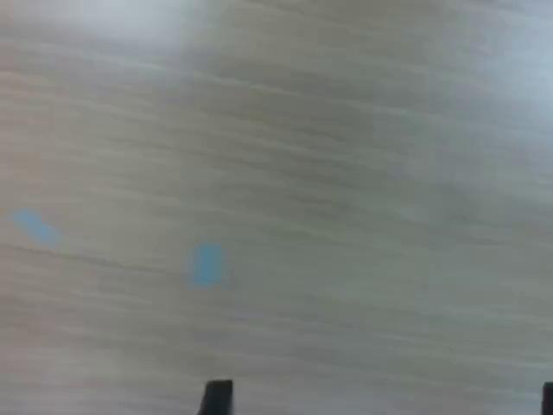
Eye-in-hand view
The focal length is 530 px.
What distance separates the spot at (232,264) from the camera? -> 11.4 in
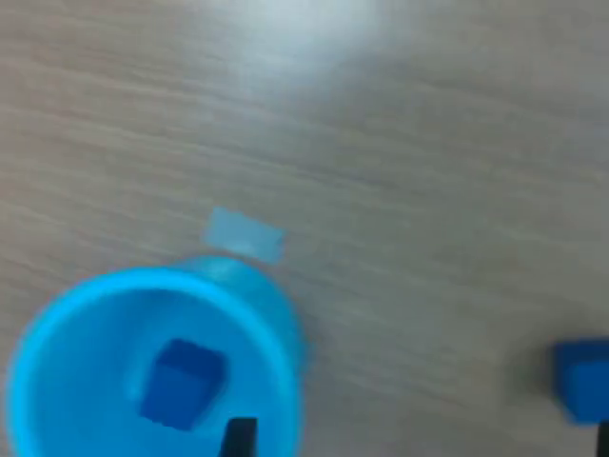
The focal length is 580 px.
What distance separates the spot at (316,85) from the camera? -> 9.8 in
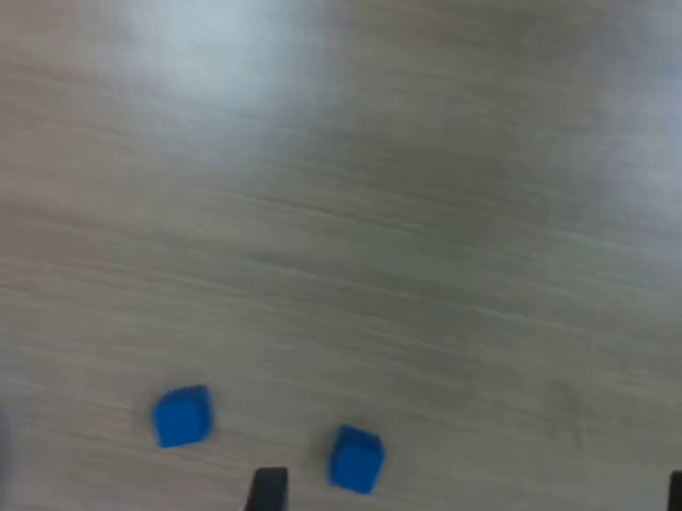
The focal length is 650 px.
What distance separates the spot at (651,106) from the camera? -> 14.6 in
